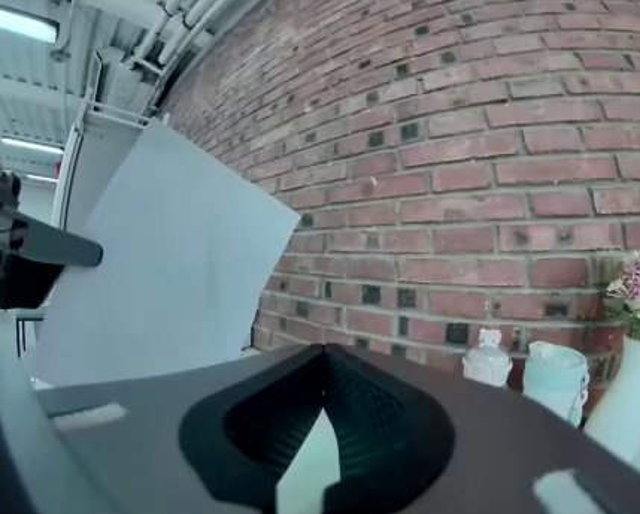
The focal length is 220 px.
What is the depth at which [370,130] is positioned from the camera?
0.462 metres

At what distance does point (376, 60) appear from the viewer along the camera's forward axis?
1.430ft

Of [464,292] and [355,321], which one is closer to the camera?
[464,292]

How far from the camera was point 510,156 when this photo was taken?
298 millimetres

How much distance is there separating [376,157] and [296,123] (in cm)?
30.2

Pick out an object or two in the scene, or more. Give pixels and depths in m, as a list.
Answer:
- sheet [166,259]: 0.177 m

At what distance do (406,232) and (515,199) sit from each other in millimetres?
208

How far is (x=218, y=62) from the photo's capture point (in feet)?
3.243

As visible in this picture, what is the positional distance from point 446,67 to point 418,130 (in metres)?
0.166

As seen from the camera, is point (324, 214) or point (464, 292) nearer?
point (464, 292)

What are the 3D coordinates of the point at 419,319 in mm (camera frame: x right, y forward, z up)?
(191, 408, -122)

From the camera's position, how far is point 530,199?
0.286 metres

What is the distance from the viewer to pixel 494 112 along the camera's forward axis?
30.4cm

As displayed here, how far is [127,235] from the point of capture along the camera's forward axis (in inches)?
6.56

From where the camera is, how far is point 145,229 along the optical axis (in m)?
0.172

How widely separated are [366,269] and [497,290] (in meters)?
0.255

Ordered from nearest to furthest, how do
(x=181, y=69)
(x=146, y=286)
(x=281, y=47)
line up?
(x=146, y=286)
(x=281, y=47)
(x=181, y=69)

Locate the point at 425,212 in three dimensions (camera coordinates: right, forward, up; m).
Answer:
(0.202, 0.398, 0.081)
